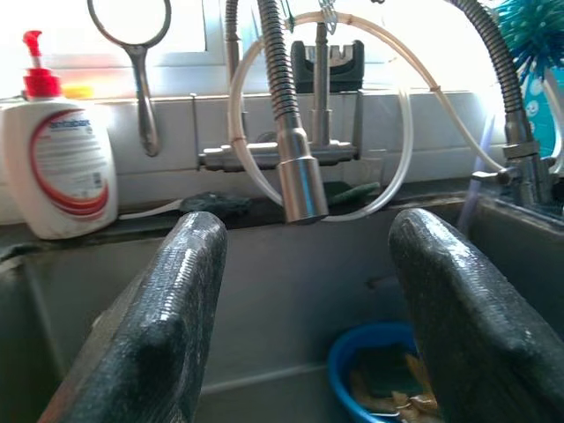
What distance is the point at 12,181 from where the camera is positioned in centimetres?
32.4

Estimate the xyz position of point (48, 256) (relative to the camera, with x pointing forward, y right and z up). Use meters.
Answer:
(0.340, -0.226, -0.045)

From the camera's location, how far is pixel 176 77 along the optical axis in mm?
455

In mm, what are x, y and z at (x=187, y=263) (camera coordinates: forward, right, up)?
(72, -19, -11)

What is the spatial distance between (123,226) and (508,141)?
368 millimetres

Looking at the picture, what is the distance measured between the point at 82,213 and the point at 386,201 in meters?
0.33

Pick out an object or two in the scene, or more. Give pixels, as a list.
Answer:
- window (189,31)

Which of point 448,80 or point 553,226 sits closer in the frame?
point 553,226

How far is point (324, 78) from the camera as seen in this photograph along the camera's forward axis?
0.38 meters

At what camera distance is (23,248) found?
0.34 m

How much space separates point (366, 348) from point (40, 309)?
0.37 metres

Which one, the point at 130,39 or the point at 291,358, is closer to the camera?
the point at 130,39

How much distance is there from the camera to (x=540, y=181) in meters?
0.28

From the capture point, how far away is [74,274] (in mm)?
352

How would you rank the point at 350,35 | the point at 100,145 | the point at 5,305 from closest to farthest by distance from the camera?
1. the point at 5,305
2. the point at 100,145
3. the point at 350,35

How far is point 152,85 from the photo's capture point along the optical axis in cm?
44.5

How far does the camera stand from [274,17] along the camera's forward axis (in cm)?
20.1

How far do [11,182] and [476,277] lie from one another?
38.6 centimetres
